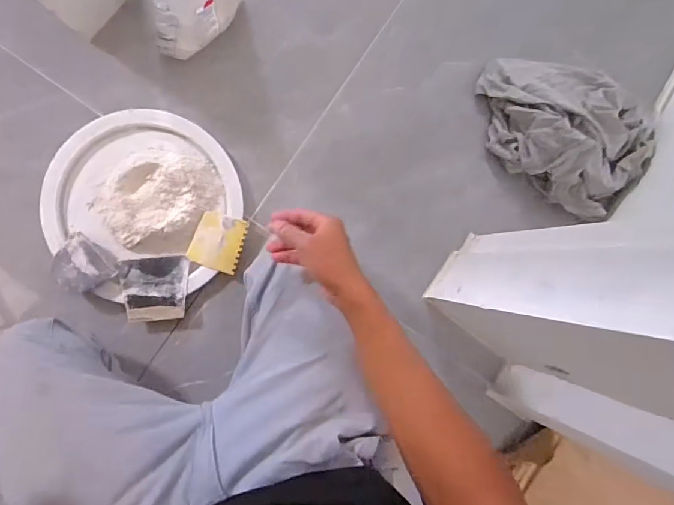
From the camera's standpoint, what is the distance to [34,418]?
47.7cm

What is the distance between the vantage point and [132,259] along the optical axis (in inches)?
26.61

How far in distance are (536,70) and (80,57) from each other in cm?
79.3

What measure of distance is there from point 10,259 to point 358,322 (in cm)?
64.2

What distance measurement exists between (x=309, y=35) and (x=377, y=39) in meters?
0.121

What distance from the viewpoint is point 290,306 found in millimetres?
582

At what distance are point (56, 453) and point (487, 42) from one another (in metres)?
0.905

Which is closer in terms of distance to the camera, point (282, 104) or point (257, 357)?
point (257, 357)

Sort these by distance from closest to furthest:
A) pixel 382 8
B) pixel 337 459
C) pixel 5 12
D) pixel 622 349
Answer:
1. pixel 337 459
2. pixel 622 349
3. pixel 5 12
4. pixel 382 8

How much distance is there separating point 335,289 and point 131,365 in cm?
41.0

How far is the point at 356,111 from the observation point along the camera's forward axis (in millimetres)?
807

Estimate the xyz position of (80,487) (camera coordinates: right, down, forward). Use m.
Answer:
(-0.266, 0.243, 0.442)

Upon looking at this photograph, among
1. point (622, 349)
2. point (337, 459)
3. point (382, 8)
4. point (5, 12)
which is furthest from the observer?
point (382, 8)

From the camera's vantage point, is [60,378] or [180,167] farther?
[180,167]

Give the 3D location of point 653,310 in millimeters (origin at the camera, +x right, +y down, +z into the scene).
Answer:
(299, 55, 476)

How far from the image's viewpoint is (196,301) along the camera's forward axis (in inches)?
28.01

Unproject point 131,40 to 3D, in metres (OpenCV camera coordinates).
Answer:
(-0.335, -0.346, 0.692)

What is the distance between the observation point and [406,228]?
85.4cm

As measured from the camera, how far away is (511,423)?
32.64 inches

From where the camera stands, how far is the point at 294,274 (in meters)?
0.597

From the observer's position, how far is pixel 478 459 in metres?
0.388

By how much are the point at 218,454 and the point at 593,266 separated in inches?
18.77
